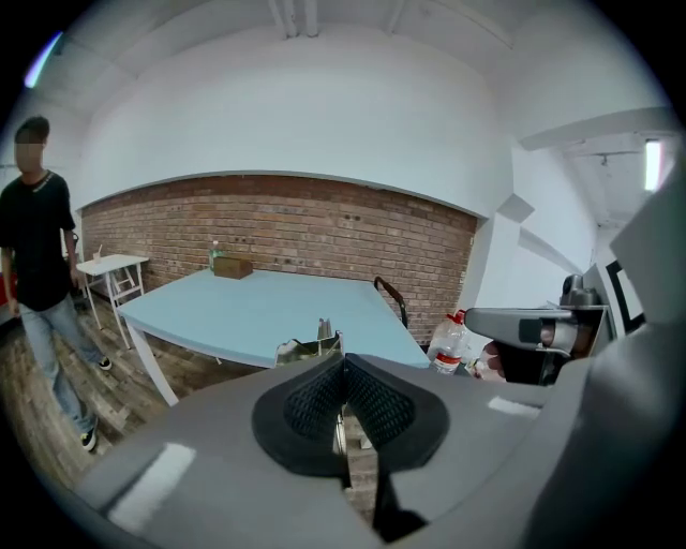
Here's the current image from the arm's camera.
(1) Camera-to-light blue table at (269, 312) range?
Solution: 57.6 cm
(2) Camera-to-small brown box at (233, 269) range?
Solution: 81.3 cm
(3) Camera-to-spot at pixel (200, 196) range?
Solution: 89.8 cm
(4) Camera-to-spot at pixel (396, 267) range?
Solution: 115.3 cm
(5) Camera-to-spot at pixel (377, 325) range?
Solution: 59.5 cm
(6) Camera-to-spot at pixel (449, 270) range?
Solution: 119.9 cm
